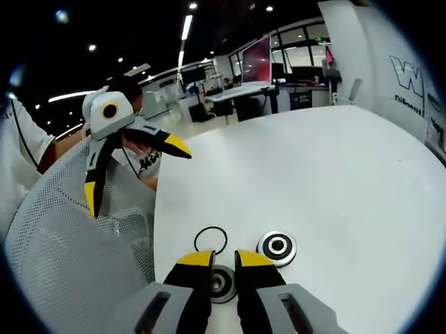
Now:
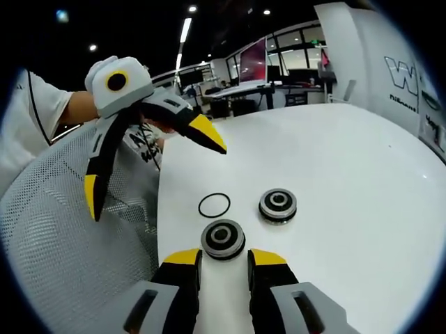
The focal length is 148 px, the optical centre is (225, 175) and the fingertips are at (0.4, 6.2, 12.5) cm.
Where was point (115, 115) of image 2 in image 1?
[105, 138]
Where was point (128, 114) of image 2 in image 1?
[114, 138]
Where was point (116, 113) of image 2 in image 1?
[106, 136]
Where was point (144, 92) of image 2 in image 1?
[128, 120]
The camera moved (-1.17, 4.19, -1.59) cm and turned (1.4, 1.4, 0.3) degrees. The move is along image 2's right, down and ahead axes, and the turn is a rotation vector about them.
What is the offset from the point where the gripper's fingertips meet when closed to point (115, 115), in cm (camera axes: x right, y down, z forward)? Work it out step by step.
In image 1: (105, 138)
Lens distortion: too large to triangulate
Depth ≈ 13.7 cm
Right of the camera ≈ -13.9 cm
Down from the camera ≈ -7.6 cm
From the fingertips = (right, down, depth) − fingertips = (-13.9, -7.6, 13.7) − (0.4, 6.2, 12.5) = (-14.3, -13.8, 1.2) cm
If I closed now, would that point be between the fingertips? no
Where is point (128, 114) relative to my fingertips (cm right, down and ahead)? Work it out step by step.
In image 1: (114, 138)
Lens distortion: too large to triangulate
Depth ≈ 15.5 cm
Right of the camera ≈ -13.0 cm
Down from the camera ≈ -8.3 cm
From the fingertips = (right, down, depth) − fingertips = (-13.0, -8.3, 15.5) − (0.4, 6.2, 12.5) = (-13.4, -14.5, 3.0) cm
If I closed now, would that point be between the fingertips? no
